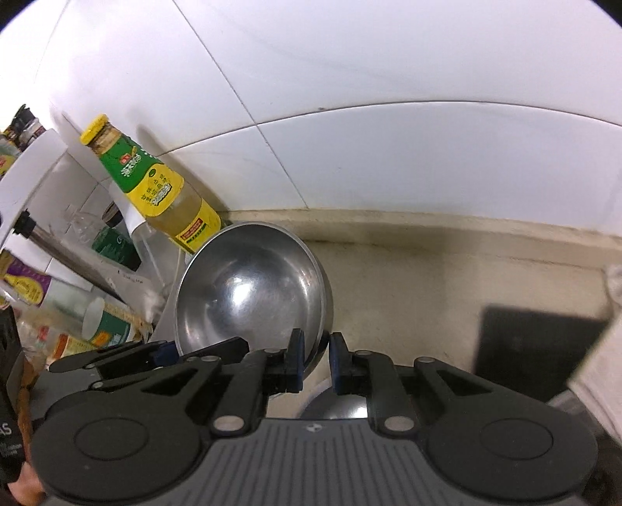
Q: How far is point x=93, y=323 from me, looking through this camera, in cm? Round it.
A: 27 centimeters
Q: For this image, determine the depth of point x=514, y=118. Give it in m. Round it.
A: 0.14 meters
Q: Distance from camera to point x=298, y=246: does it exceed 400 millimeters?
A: No
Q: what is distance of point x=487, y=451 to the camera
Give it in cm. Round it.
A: 4 centimeters
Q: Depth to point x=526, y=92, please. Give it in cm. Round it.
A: 12 centimeters
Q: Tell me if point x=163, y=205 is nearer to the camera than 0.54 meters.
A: Yes
